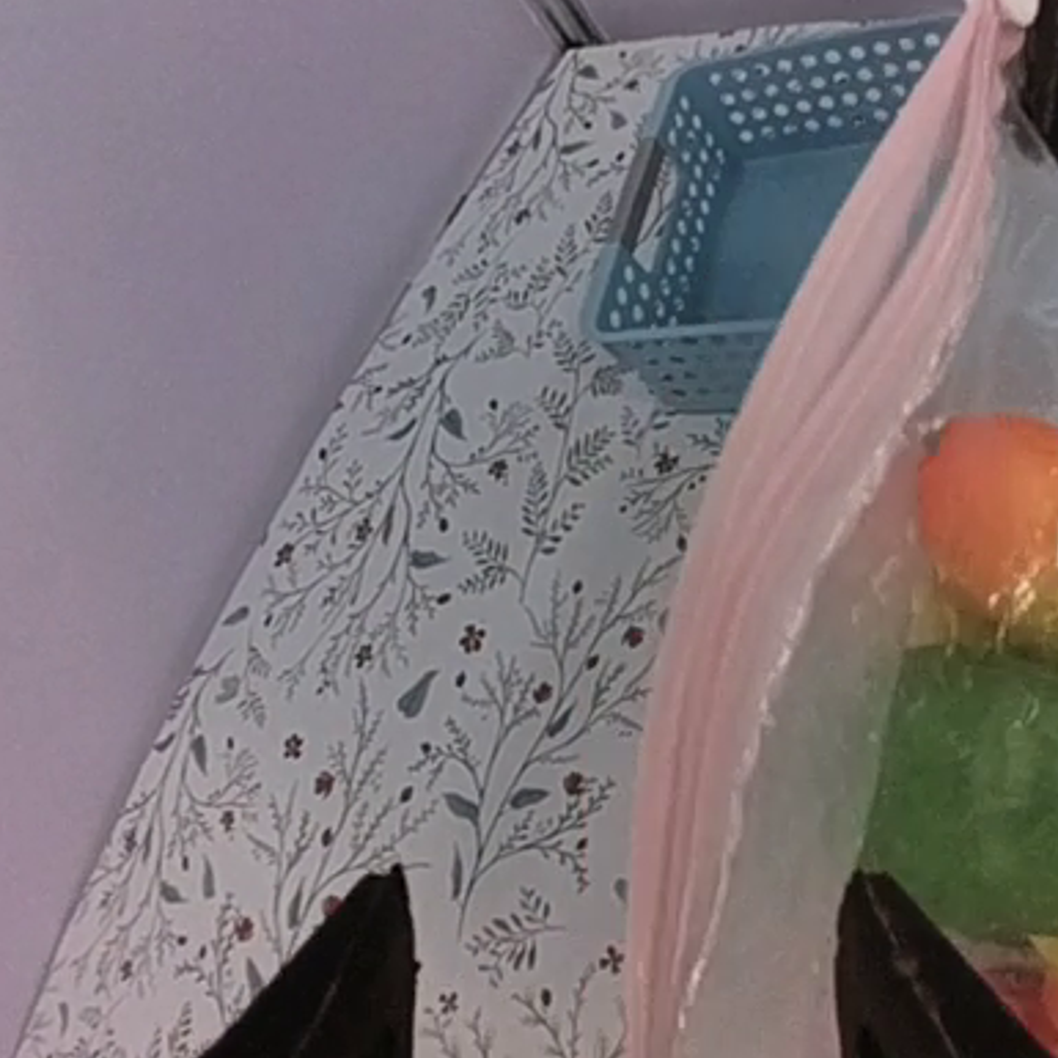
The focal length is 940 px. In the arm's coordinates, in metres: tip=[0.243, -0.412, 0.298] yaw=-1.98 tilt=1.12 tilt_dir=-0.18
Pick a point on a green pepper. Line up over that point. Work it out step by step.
Green pepper: pixel (1037, 801)
Going straight down, the gripper lands at: (957, 973)
Offset right in the picture ≈ 0.043 m
Offset up in the picture ≈ 0.029 m
Picture right, in the arm's axes = (cos(yaw), sin(yaw)) = (cos(-1.98), sin(-1.98)) = (-0.398, -0.917)
Picture up, in the arm's axes = (-sin(yaw), cos(yaw)) = (0.917, -0.398)
Move = offset right × picture right + offset up × picture up = 0.043 × (-0.398, -0.917) + 0.029 × (0.917, -0.398) = (0.009, -0.051) m
New position = tip + move = (0.243, -0.412) + (0.009, -0.051) = (0.252, -0.463) m
Distance to move = √(0.009² + (-0.051)²) = 0.052 m
Lined up to begin with (within 0.02 m)? 0.052 ≥ 0.02, so no
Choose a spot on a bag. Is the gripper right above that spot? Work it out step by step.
Bag: pixel (996, 765)
Going straight down, the gripper lands at: (957, 973)
Offset right in the picture ≈ 0.035 m
Offset up in the picture ≈ 0.038 m
Picture right, in the arm's axes = (cos(yaw), sin(yaw)) = (cos(-1.98), sin(-1.98)) = (-0.398, -0.917)
Picture up, in the arm's axes = (-sin(yaw), cos(yaw)) = (0.917, -0.398)
Move = offset right × picture right + offset up × picture up = 0.035 × (-0.398, -0.917) + 0.038 × (0.917, -0.398) = (0.021, -0.047) m
New position = tip + move = (0.243, -0.412) + (0.021, -0.047) = (0.264, -0.459) m
Distance to move = √(0.021² + (-0.047)²) = 0.051 m
Lined up (within 0.02 m)? 0.051 ≥ 0.02, so no
